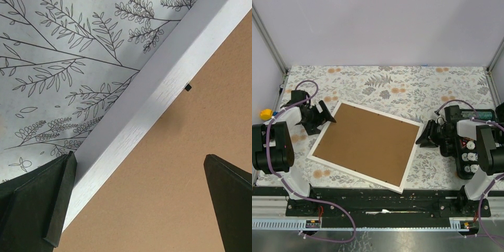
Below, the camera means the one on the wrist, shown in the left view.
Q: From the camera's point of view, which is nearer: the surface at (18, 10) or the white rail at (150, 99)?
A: surface at (18, 10)
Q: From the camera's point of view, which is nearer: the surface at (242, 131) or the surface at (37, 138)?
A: surface at (37, 138)
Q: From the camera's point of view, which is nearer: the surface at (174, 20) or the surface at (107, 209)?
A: surface at (174, 20)
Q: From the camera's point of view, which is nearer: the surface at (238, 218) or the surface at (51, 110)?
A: surface at (238, 218)
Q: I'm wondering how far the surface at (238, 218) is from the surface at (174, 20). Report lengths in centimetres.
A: 12.1
